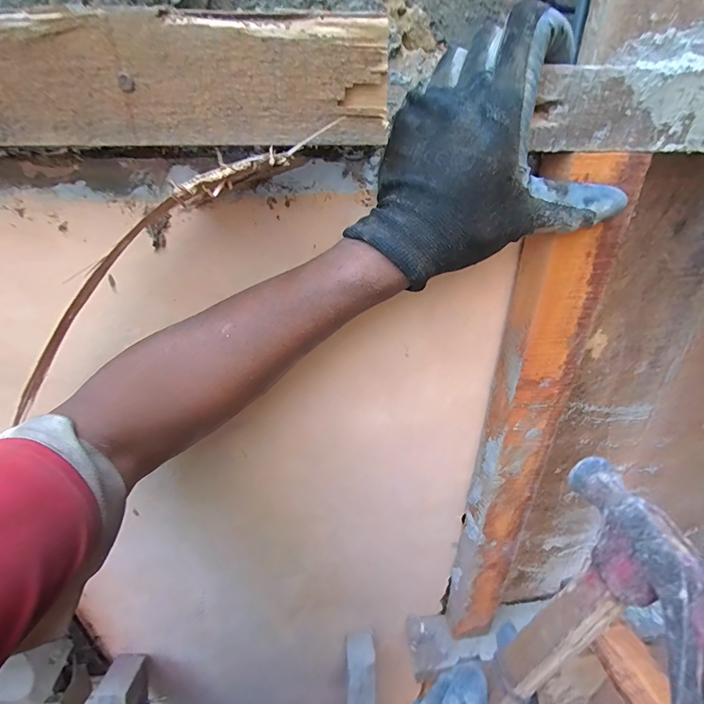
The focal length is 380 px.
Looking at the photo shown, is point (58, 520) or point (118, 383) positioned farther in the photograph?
point (118, 383)

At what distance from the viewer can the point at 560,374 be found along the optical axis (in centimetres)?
32.0

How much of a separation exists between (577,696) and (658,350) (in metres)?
0.807

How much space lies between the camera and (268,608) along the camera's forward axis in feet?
1.657

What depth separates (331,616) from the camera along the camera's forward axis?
53.5 cm

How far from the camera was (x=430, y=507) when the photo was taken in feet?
1.478

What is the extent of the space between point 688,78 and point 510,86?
117mm

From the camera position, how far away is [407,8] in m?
0.256

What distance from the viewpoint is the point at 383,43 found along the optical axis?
0.660ft

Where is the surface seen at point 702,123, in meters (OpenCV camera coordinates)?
(0.215, -0.141, 0.236)

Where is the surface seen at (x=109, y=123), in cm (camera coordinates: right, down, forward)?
(-13.0, -12.3, 20.6)

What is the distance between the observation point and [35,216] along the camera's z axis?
257 millimetres

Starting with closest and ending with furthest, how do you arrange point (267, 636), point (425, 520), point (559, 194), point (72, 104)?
point (72, 104) < point (559, 194) < point (425, 520) < point (267, 636)

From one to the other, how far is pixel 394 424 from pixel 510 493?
14.3 centimetres

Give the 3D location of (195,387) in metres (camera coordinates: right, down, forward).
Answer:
(-0.099, 0.022, 0.242)

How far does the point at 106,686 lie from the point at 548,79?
74.8cm

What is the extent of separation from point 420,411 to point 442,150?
22.7 centimetres

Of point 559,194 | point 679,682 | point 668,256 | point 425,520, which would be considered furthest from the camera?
point 425,520

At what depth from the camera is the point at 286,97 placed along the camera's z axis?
207 mm

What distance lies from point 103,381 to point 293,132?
198mm

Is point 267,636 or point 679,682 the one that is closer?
point 679,682

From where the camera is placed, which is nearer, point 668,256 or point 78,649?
point 668,256

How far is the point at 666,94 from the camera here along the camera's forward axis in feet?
0.742
